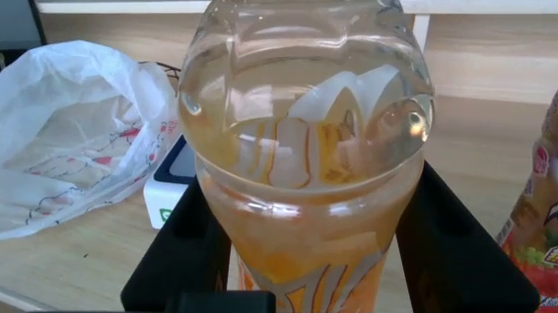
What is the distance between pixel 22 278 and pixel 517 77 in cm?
69.0

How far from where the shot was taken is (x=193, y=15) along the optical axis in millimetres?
652

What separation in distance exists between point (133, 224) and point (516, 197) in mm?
424

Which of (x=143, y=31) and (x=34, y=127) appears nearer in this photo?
(x=34, y=127)

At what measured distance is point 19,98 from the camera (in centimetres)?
50.6

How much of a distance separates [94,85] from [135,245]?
351 millimetres

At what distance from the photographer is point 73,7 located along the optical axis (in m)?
0.64

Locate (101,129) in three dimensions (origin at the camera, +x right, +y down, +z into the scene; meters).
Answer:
(-0.304, -0.046, 0.558)

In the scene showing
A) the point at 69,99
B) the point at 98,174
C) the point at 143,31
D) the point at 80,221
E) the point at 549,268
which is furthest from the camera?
the point at 143,31

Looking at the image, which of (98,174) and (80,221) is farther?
(98,174)

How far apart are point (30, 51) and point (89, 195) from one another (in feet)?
0.98

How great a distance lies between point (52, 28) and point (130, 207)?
0.68 meters

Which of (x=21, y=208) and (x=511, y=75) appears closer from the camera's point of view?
(x=21, y=208)

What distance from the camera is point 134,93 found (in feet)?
1.54

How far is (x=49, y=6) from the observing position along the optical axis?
2.145 feet

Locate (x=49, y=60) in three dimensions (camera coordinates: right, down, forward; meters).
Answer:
(-0.368, -0.155, 0.523)

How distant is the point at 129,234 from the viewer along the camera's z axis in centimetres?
35.4

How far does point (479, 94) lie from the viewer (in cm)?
52.8

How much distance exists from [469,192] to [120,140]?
50.5 centimetres

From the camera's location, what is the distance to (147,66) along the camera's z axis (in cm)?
50.3

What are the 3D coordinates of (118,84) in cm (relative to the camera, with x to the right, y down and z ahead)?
(-25.6, -11.6, 52.0)

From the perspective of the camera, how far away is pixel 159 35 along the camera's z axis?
2.341 feet

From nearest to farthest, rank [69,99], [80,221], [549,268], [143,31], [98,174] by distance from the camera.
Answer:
1. [549,268]
2. [80,221]
3. [98,174]
4. [69,99]
5. [143,31]
